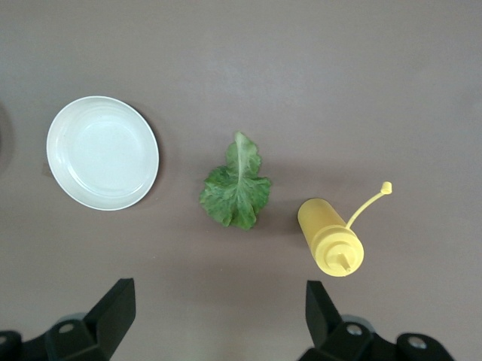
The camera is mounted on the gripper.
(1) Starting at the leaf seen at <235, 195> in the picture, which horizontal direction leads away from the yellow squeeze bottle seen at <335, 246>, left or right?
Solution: Left
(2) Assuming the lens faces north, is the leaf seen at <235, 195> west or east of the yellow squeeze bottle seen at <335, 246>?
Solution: West
